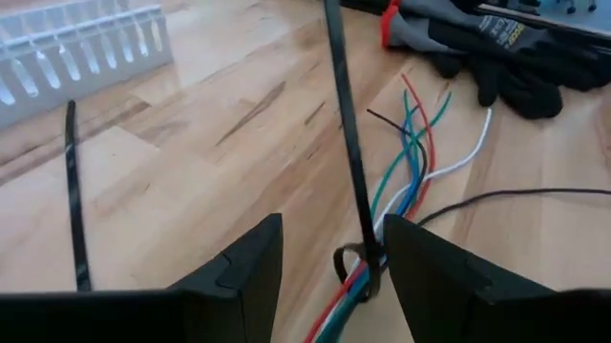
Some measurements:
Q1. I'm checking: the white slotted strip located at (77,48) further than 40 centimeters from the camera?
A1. no

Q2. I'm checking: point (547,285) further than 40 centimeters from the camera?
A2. no

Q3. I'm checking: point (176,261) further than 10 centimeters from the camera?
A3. yes

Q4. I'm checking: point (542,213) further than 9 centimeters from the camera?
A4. yes

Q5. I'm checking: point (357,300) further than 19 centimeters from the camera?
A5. no

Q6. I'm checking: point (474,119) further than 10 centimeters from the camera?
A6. yes

